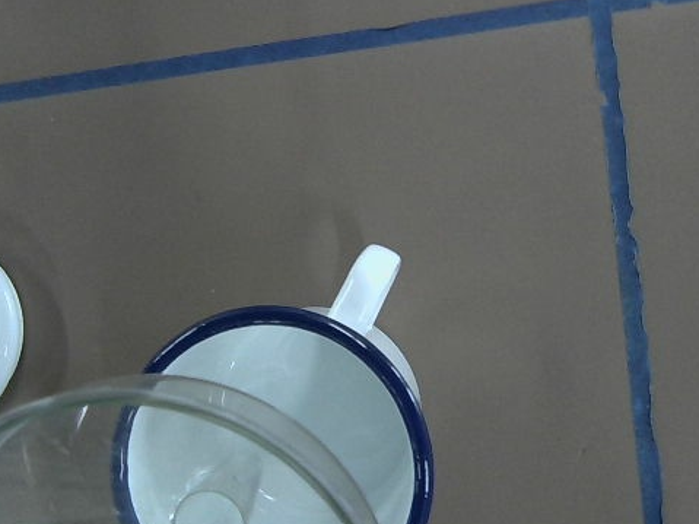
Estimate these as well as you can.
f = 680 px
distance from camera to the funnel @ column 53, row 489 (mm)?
217 millimetres

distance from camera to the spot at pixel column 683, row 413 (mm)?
306 millimetres

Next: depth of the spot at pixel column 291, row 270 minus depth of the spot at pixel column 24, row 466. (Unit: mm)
114 millimetres

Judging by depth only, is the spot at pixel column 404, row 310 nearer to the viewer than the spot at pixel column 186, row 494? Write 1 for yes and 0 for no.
0

